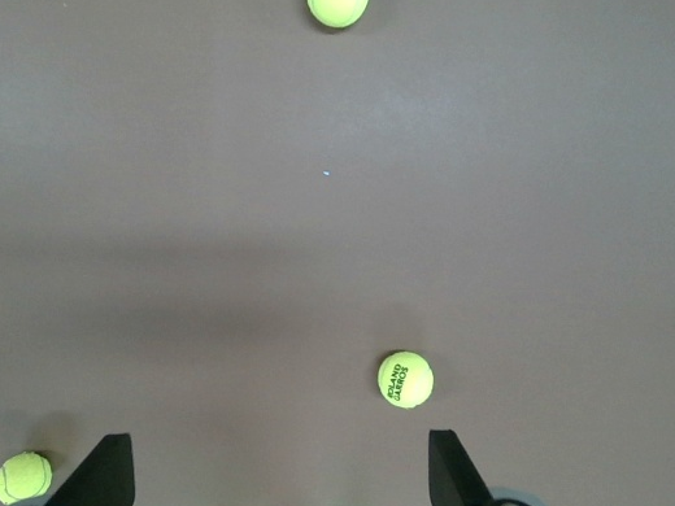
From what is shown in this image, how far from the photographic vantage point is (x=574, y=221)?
2.101 ft

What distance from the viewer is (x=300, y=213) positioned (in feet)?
2.05

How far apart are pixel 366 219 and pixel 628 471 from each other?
508 millimetres

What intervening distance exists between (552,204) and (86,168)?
1.903 ft

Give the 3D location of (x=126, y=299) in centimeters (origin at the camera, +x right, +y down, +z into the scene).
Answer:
(-27.3, 6.0, 63.6)

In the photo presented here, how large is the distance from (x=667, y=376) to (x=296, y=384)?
49.4 cm

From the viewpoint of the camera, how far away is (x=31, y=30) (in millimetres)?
575

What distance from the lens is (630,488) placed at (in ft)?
2.33

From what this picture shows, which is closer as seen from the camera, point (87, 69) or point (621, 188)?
point (87, 69)

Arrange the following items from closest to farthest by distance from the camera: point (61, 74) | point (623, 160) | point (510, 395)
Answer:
point (61, 74) < point (623, 160) < point (510, 395)

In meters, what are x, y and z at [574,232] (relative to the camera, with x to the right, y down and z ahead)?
(0.297, -0.025, 0.643)

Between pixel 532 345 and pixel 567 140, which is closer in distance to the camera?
pixel 567 140

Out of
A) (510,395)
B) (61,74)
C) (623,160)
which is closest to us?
(61,74)

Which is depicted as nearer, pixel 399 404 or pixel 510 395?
pixel 399 404

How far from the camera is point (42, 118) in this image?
59.3cm

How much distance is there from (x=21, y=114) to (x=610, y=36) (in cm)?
71.2

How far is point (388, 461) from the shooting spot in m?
0.69

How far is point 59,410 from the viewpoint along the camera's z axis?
2.164ft

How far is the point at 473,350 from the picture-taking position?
2.183 feet

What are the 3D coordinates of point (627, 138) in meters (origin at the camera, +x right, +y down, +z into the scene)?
(0.353, -0.140, 0.625)

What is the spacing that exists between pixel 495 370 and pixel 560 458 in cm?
16.3

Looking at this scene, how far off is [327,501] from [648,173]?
1.972 ft

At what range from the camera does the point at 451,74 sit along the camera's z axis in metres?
0.60
